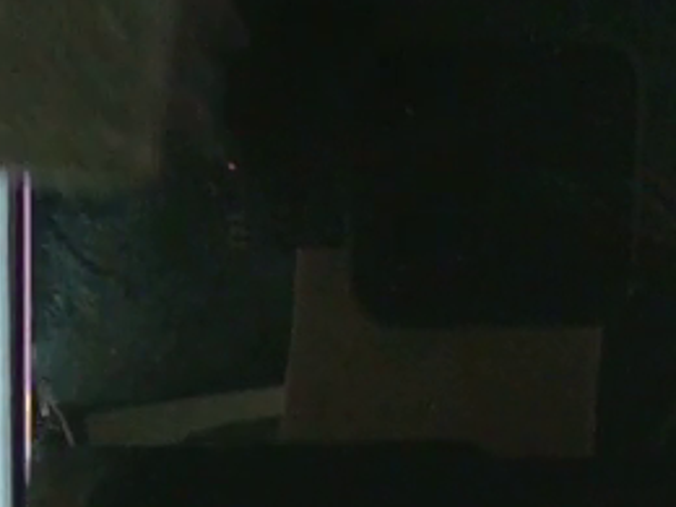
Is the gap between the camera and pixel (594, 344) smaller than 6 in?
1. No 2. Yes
2
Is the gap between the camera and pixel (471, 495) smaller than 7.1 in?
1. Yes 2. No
1
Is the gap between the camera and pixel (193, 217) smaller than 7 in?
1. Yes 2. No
1
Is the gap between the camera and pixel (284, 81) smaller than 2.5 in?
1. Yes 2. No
2
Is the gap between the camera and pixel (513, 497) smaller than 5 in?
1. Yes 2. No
1
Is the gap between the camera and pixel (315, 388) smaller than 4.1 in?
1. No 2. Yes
2
